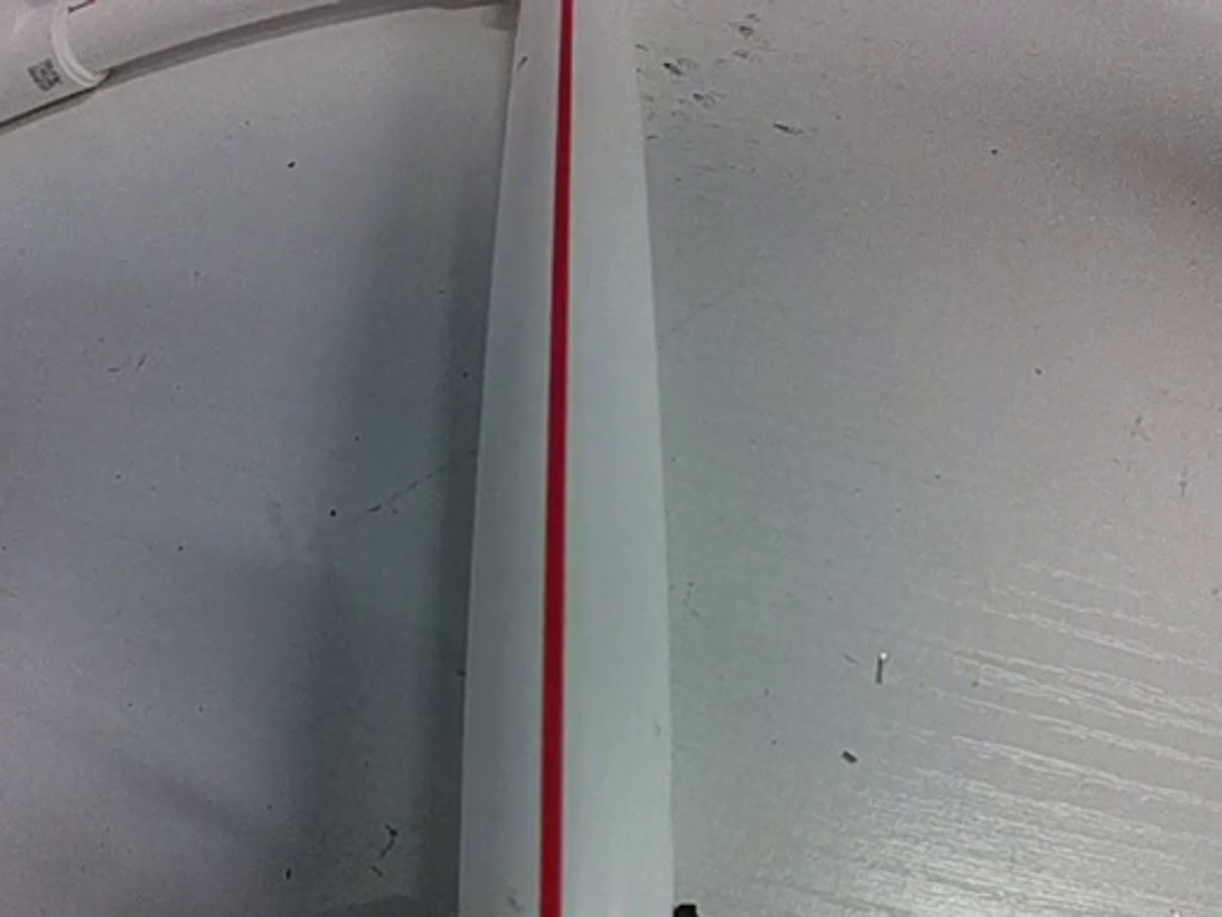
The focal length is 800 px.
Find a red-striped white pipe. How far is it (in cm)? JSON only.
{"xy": [566, 833], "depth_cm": 8.5}
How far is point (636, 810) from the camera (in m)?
0.090
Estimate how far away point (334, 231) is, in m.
0.148
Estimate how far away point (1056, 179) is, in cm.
13.6
